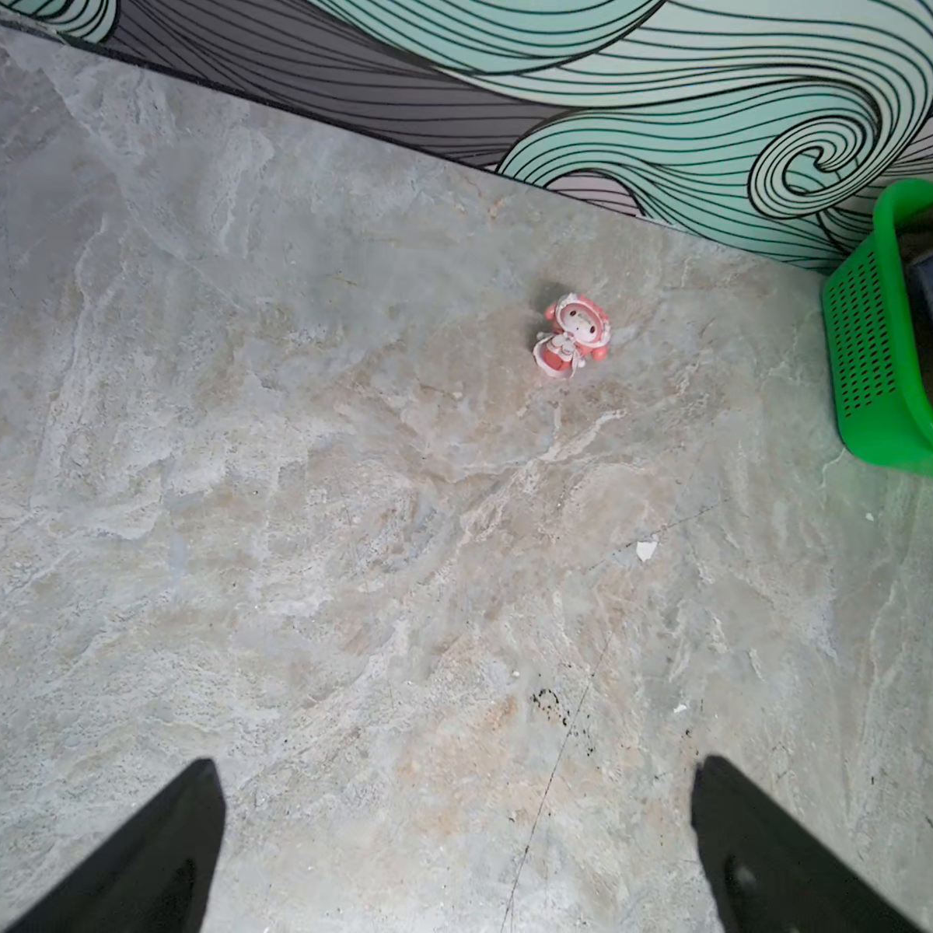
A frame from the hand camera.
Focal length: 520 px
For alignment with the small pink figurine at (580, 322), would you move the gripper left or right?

right

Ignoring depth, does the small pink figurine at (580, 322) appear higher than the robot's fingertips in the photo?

yes

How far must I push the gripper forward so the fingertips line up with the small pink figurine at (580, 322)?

36.1 cm

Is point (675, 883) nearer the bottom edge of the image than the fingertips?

yes

